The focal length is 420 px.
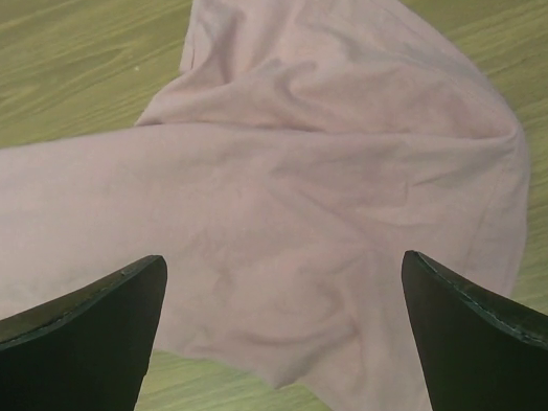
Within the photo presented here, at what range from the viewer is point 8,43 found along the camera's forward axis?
1.121ft

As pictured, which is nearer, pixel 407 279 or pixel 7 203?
pixel 407 279

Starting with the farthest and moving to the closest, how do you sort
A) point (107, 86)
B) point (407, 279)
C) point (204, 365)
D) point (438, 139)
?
1. point (107, 86)
2. point (204, 365)
3. point (438, 139)
4. point (407, 279)

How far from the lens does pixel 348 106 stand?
28.6 centimetres

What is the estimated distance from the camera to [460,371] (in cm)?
9.6

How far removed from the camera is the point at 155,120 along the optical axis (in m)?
0.308

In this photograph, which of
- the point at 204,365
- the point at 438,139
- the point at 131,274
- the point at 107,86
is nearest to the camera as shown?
the point at 131,274

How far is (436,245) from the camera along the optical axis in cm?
26.8

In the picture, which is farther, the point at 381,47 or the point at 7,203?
the point at 7,203

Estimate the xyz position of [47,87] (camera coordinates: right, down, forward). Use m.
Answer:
(-0.177, -0.092, 0.332)

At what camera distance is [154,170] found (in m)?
0.310

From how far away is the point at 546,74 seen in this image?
0.860 feet

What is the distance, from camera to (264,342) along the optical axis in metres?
0.285

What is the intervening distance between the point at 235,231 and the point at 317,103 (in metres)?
0.107

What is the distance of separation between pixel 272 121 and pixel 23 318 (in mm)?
227

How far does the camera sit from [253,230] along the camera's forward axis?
11.51 inches

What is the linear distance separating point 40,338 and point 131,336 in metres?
0.042

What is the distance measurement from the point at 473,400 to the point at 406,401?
19.9 centimetres

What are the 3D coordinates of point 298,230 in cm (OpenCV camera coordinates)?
(1.7, 1.7, 28.6)

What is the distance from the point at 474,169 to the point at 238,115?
16.6 cm

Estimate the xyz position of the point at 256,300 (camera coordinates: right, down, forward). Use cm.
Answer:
(-1.2, 6.6, 28.8)

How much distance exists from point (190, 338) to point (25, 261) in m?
0.144

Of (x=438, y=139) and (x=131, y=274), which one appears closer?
(x=131, y=274)
